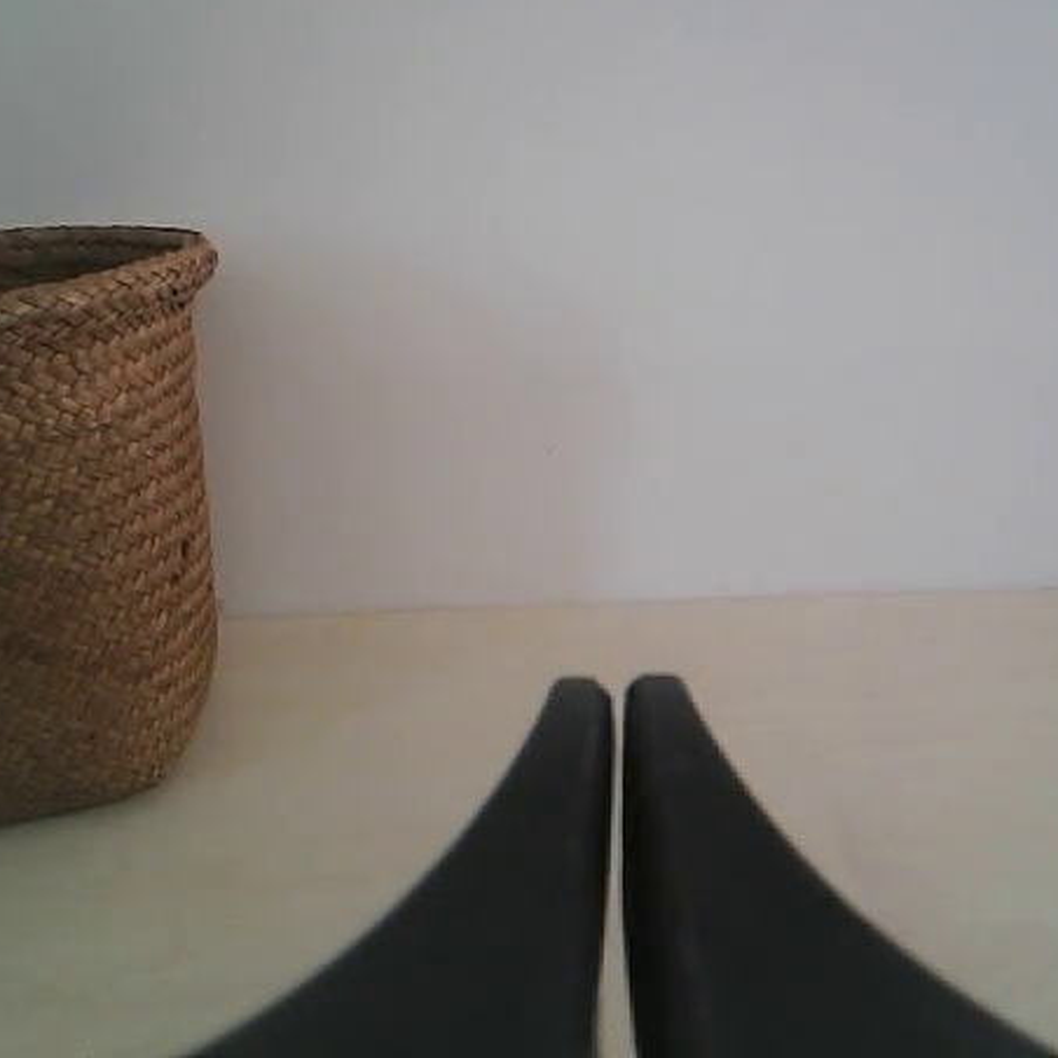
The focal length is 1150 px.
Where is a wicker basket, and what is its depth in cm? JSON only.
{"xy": [52, 595], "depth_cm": 47.9}
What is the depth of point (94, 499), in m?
0.483
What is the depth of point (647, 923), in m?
0.084
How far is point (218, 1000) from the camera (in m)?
0.417
